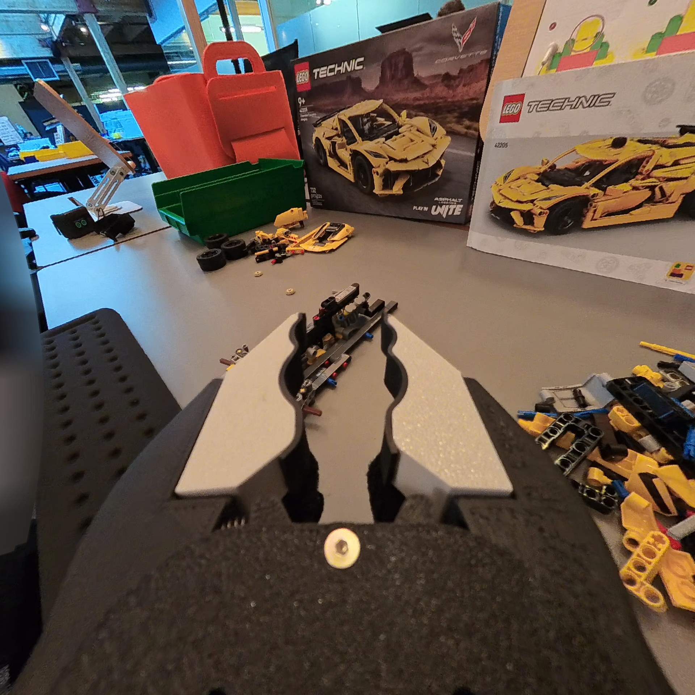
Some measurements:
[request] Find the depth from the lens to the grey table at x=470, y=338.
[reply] 29.2 centimeters
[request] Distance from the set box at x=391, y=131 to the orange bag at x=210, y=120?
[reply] 48.3 centimeters
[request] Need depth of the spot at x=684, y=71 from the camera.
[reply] 24.8 centimeters
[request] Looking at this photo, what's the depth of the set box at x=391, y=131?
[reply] 50.7 centimeters
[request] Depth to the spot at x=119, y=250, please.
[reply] 64.3 centimeters
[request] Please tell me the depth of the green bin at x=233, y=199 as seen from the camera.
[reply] 58.5 centimeters
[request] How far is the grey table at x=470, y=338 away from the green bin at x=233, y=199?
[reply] 54.1 centimeters
